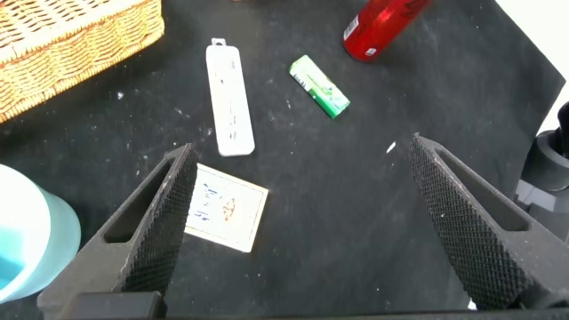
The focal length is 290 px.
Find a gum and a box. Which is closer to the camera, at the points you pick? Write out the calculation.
Gum: at (321, 86), depth ≈ 34.5 cm
Box: at (226, 206), depth ≈ 26.2 cm
Depths: 26.2 < 34.5
Answer: box
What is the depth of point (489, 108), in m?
0.48
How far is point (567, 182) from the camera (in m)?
0.47
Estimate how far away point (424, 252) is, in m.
0.35
